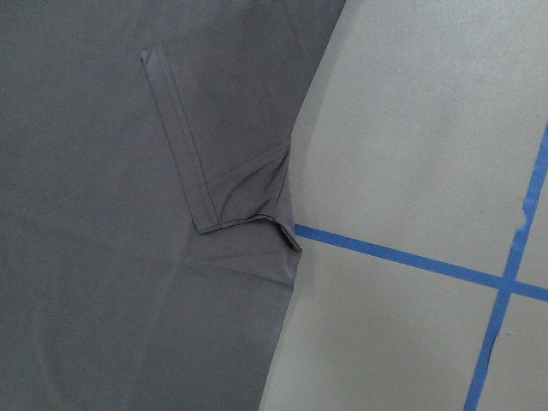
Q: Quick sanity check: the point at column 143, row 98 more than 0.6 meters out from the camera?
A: No.
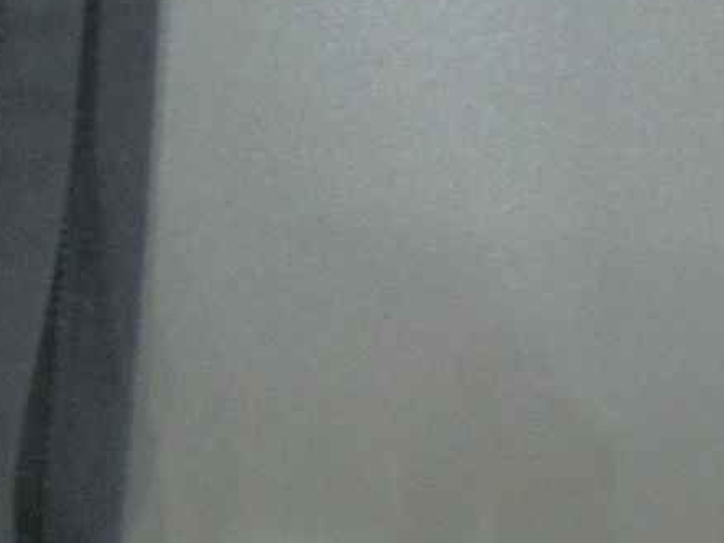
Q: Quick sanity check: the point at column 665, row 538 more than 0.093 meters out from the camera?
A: Yes.
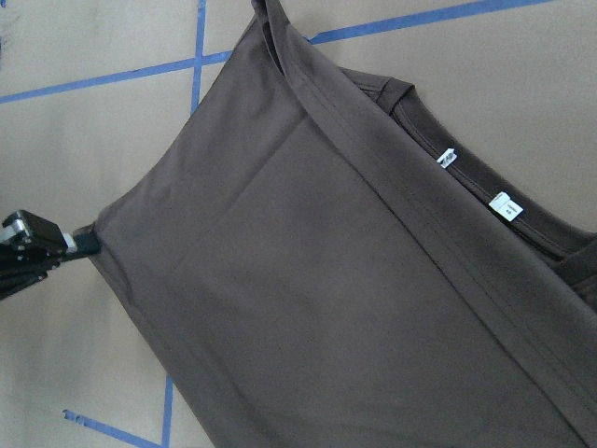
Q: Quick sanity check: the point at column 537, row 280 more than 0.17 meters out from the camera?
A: Yes.
